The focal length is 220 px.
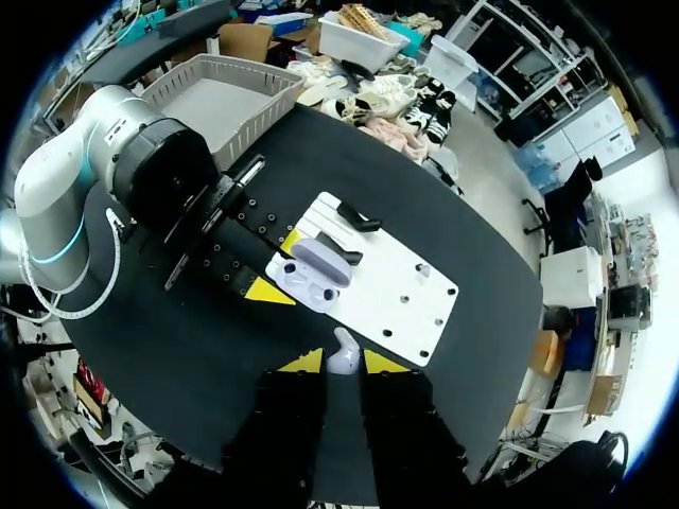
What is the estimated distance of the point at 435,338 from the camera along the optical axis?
1.142ft

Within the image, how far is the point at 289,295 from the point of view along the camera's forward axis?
6.37 inches

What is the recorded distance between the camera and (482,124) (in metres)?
1.89

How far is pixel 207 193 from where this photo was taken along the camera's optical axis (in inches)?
5.56

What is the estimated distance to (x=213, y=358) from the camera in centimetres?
26.4

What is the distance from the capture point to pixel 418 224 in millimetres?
389

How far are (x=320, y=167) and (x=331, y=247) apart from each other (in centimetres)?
15.9

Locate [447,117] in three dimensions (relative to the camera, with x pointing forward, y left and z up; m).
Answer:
(0.737, -0.446, 0.648)

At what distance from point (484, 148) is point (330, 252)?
8.157ft

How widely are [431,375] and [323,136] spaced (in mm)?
487

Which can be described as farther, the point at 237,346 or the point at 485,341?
the point at 485,341

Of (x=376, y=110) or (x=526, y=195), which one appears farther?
(x=526, y=195)

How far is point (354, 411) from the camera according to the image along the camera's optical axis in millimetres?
300

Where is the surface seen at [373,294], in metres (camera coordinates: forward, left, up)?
(0.334, -0.045, -0.042)

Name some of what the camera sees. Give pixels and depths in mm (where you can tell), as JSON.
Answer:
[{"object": "open case", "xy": [309, 271], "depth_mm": 159}, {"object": "small pale earbud", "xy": [342, 352]}]

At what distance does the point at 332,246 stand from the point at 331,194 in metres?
0.10

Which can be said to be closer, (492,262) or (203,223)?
(203,223)

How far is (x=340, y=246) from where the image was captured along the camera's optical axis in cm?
31.7
